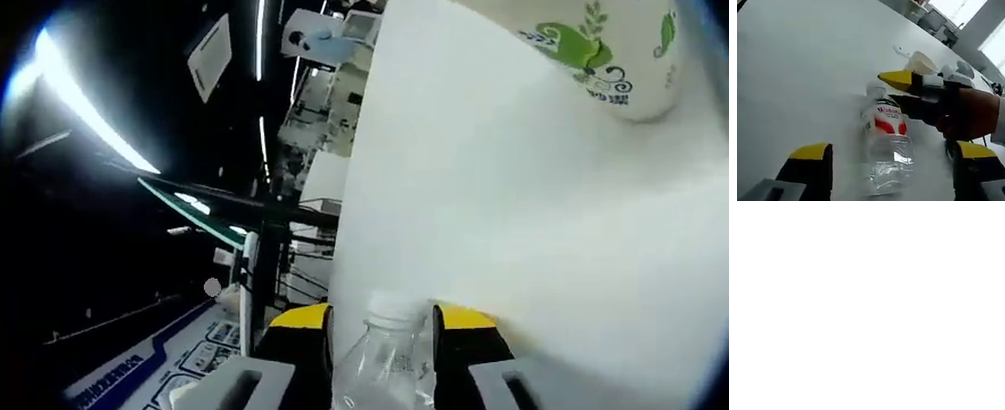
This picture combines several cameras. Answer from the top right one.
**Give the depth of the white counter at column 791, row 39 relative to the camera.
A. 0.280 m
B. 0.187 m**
A.

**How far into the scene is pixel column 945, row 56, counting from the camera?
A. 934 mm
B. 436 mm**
A.

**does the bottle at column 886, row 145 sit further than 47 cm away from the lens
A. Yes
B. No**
B.

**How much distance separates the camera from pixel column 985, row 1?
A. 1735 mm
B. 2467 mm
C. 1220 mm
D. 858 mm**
B.

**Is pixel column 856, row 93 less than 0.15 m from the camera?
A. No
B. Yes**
A.

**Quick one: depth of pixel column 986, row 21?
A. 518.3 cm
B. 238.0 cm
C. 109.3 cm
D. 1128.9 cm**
B.

